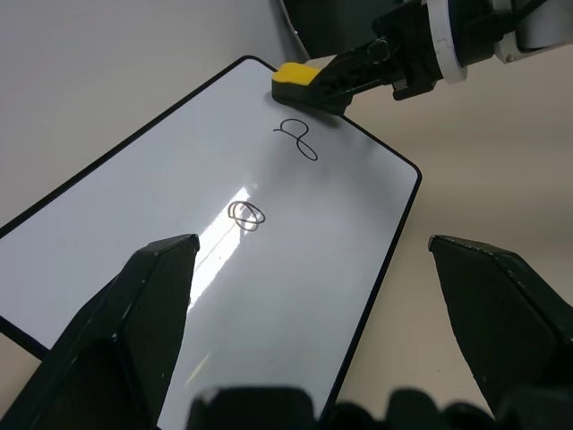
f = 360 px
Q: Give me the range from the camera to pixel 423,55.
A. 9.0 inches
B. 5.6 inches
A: A
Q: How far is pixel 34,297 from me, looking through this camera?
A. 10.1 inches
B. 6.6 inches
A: B
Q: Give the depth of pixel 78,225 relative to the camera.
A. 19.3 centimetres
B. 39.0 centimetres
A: A
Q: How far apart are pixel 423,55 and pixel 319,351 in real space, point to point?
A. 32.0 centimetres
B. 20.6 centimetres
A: B
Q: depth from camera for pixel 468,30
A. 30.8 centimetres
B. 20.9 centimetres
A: B
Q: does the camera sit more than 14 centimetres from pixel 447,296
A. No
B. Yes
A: A
